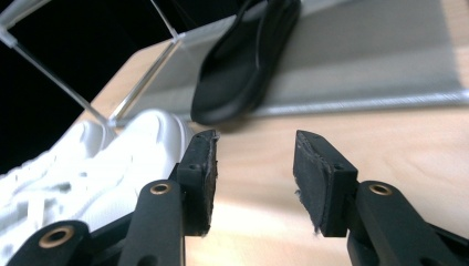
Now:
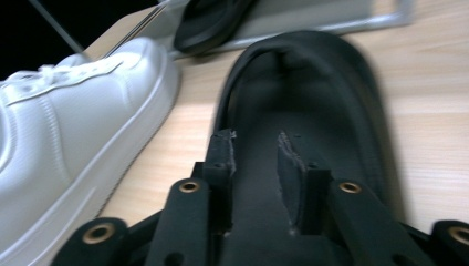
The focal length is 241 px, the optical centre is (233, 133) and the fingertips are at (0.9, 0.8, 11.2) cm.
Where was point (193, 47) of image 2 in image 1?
[216, 122]
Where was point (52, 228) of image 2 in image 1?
out of view
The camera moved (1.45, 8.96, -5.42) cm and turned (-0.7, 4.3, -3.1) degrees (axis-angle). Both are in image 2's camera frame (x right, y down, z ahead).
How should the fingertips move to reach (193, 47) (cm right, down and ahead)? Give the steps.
In image 1: (216, 122)
Lens distortion: small
Corrected for the turn = (216, 122) rotated by (0.7, -4.3, 3.1) degrees = (198, 118)
Shift in y = 118 − 47 = 71 px
Pixels from centre = 118 − 133 = -15 px
Depth = (focal length × move down − pixels from centre × move ahead) ÷ shift = (241 × 8.96 − (-15) × (-5.42)) ÷ 71 = (2159.36 − 81.3) ÷ 71 = 2078.06 ÷ 71 = 29.3 cm
Right of the camera ≈ -5.0 cm
Down from the camera ≈ -10.6 cm
Offset = (right, down, depth) − fingertips = (-5.0, -10.6, 29.3) − (0.9, 0.8, 11.2) = (-5.9, -11.4, 18.1) cm
Is that point where the fingertips would close? no
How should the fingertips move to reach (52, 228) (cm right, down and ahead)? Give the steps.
In image 1: out of view, so can't triangulate
Depth ≈ 17.5 cm
Right of the camera ≈ -13.3 cm
Down from the camera ≈ 7.0 cm
Offset = (right, down, depth) − fingertips = (-13.3, 7.0, 17.5) − (0.9, 0.8, 11.2) = (-14.2, 6.2, 6.3) cm
Is that point where the fingertips would close? no
